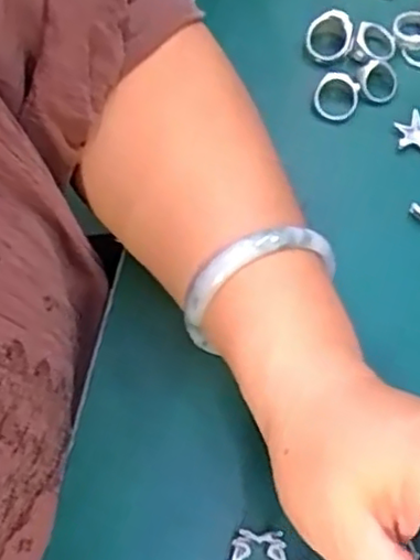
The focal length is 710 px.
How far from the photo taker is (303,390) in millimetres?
236

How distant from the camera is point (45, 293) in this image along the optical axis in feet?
0.869

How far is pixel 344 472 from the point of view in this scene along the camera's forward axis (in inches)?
8.55

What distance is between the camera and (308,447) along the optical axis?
227 millimetres

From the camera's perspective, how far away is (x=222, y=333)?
0.904ft

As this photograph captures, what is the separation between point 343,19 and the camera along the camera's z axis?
379 millimetres

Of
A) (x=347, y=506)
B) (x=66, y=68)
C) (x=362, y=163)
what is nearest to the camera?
(x=347, y=506)

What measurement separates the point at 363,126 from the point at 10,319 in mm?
221

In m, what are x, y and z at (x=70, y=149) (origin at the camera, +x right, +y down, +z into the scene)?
(-0.056, -0.053, 0.290)

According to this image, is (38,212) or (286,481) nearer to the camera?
(286,481)

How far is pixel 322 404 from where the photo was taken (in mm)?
229

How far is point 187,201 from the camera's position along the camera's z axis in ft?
0.945

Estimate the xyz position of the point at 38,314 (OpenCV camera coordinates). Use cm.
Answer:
(-6.2, 1.3, 25.8)

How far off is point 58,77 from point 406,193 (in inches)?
7.34

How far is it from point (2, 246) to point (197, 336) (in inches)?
3.44

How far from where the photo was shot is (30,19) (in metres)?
0.260

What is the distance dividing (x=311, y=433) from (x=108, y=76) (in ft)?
0.524

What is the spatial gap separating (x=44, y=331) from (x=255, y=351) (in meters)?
0.077

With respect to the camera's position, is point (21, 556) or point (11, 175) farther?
point (21, 556)

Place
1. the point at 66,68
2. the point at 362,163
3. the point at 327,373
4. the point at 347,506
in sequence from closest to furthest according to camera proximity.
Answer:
the point at 347,506, the point at 327,373, the point at 66,68, the point at 362,163

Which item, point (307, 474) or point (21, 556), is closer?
point (307, 474)

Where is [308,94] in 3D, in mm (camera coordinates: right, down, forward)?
(53, -99, 379)

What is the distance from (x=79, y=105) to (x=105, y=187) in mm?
40
